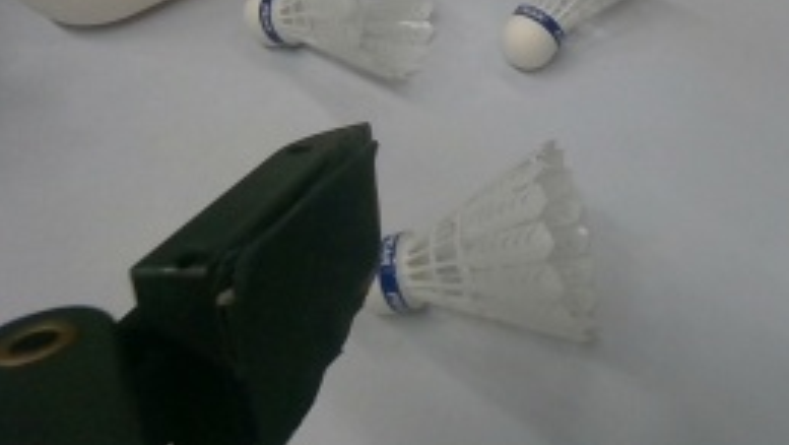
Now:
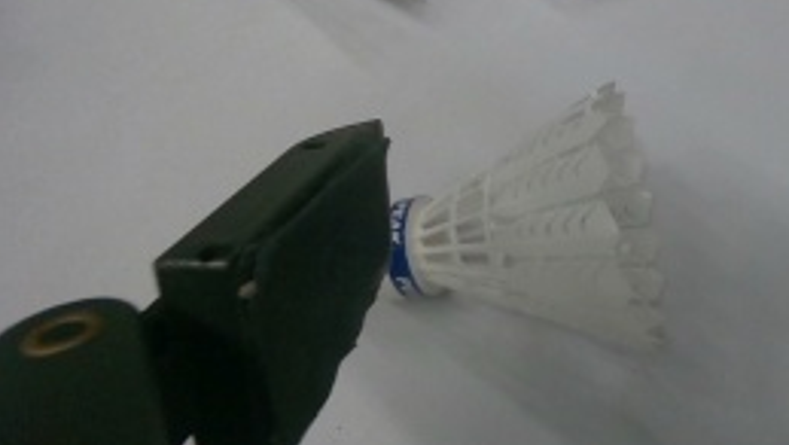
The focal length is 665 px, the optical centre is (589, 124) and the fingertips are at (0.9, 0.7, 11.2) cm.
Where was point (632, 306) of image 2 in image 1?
[570, 311]
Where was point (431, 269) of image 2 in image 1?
[414, 285]
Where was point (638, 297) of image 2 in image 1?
[576, 309]
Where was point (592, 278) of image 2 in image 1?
[536, 279]
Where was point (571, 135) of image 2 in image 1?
[520, 177]
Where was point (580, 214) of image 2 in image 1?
[526, 232]
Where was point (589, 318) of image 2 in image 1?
[535, 313]
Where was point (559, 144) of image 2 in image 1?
[511, 184]
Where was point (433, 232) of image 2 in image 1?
[416, 256]
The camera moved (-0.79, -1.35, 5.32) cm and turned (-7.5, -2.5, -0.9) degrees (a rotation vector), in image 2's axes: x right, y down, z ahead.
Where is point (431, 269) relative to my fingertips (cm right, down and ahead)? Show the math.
Same point in image 1: (414, 285)
Lens distortion: small
With the camera's turn undone = (414, 285) rotated by (7.5, 2.5, 0.9) degrees = (446, 192)
Parallax in y = 192 - 269 = -77 px
Pixels from centre = 192 - 124 = 68 px
Depth = (focal length * move down - pixels from centre * move ahead) / parallax = (665 * (-1.35) - 68 * 5.32) / (-77) = (-897.75 - 361.76) / (-77) = -1259.51 / (-77) = 16.4 cm
Right of the camera = (x - centre x) * depth / focal length = (431 - 589) * 16.4 / 665 = -3.9 cm
Down from the camera = (y - centre y) * depth / focal length = (269 - 124) * 16.4 / 665 = 3.6 cm
Offset = (right, down, depth) - fingertips = (-3.9, 3.6, 16.4) - (0.9, 0.7, 11.2) = (-4.8, 2.9, 5.2) cm
Between the fingers? no
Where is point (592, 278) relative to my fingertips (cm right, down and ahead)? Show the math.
Same point in image 1: (536, 279)
Lens distortion: small
With the camera's turn undone = (536, 279) rotated by (7.5, 2.5, 0.9) degrees = (564, 189)
Parallax in y = 189 - 278 = -89 px
Pixels from centre = 189 - 124 = 65 px
Depth = (focal length * move down - pixels from centre * move ahead) / parallax = (665 * (-1.35) - 65 * 5.32) / (-89) = (-897.75 - 345.8) / (-89) = -1243.55 / (-89) = 14.0 cm
Right of the camera = (x - centre x) * depth / focal length = (592 - 589) * 14.0 / 665 = 0.1 cm
Down from the camera = (y - centre y) * depth / focal length = (278 - 124) * 14.0 / 665 = 3.2 cm
Offset = (right, down, depth) - fingertips = (0.1, 3.2, 14.0) - (0.9, 0.7, 11.2) = (-0.8, 2.5, 2.8) cm
Between the fingers? no
